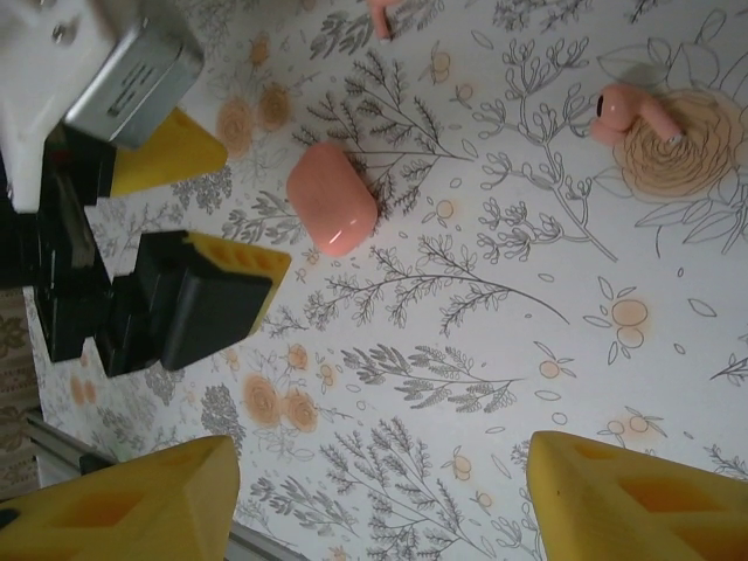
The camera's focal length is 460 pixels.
Which word, right or left, makes 'the earbud at (622,102) is not to the ___ of the gripper' false from the camera's view?
Right.

Right or left: which direction should I push the earbud at (622,102) to close its gap with the photo's centre line?
Left.

